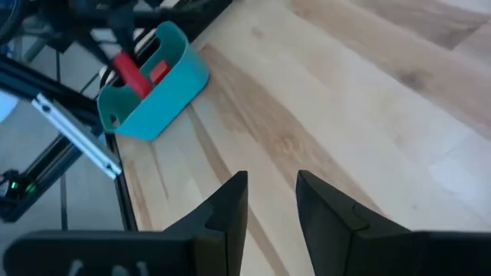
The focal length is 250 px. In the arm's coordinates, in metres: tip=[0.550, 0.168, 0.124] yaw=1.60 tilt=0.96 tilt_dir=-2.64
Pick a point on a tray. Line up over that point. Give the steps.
Tray: at (158, 85)
Going straight down, the gripper lands at: (342, 218)
Gap right in the image ≈ -0.167 m
Gap up in the image ≈ 0.155 m
Image right, in the arm's axes = (cos(yaw), sin(yaw)) = (cos(1.60), sin(1.60)) = (-0.029, 1.000)
Image up, in the arm's axes = (-sin(yaw), cos(yaw)) = (-1.000, -0.029)
Move = gap right × image right + gap up × image up = -0.167 × (-0.029, 1.000) + 0.155 × (-1.000, -0.029) = (-0.150, -0.171) m
New position = tip + move = (0.550, 0.168) + (-0.150, -0.171) = (0.400, -0.003) m
Distance to move = √((-0.150)² + (-0.171)²) = 0.227 m
Lined up to begin with (within 0.02 m)? 0.227 ≥ 0.02, so no
